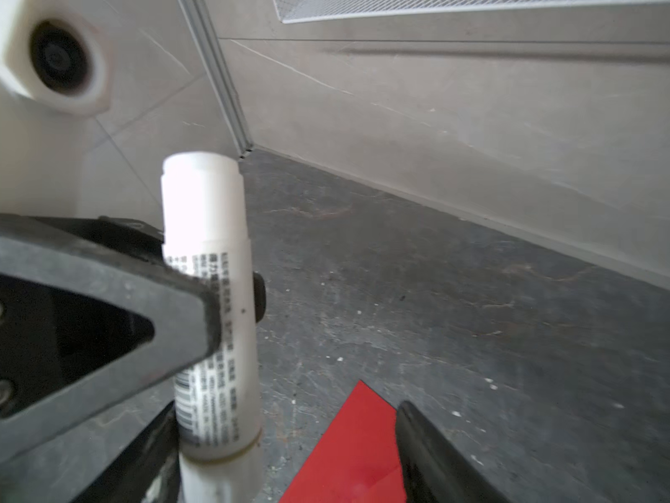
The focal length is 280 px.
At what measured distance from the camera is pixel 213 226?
69mm

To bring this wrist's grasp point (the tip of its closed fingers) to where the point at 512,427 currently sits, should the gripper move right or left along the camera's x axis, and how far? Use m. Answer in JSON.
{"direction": "right", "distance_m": 0.197}

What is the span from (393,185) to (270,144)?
36.0cm

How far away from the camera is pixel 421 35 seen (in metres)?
0.387

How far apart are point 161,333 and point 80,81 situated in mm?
100

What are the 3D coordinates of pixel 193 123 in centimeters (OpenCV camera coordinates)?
(-35.0, -29.4, 64.5)

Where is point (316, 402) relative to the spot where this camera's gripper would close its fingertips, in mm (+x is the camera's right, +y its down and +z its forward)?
(-9, 125, 258)

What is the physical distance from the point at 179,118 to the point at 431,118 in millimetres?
545

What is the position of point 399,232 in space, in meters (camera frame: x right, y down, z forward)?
(0.104, -0.030, 0.495)

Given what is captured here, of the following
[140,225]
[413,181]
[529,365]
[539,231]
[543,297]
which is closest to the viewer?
[140,225]

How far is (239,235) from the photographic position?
0.243 ft

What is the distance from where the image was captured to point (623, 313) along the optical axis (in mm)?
385

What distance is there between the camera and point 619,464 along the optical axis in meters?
0.305

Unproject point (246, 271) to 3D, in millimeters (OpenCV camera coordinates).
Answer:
(-25, 5, 76)

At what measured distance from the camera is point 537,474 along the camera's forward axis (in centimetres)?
30.1

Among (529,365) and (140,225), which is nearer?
(140,225)

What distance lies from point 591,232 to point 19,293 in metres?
0.566

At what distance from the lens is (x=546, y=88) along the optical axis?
359mm

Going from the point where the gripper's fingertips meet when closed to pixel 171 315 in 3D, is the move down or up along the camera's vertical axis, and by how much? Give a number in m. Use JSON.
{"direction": "up", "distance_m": 0.036}

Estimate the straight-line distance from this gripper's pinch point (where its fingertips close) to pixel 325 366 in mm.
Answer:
296

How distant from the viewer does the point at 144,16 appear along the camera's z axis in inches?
19.45

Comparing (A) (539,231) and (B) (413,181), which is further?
(B) (413,181)

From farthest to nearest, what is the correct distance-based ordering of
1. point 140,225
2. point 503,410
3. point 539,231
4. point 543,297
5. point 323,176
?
point 323,176
point 539,231
point 543,297
point 503,410
point 140,225

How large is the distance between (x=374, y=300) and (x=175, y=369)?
37.5 cm

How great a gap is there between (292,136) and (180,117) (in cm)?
26.7

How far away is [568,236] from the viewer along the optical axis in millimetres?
455
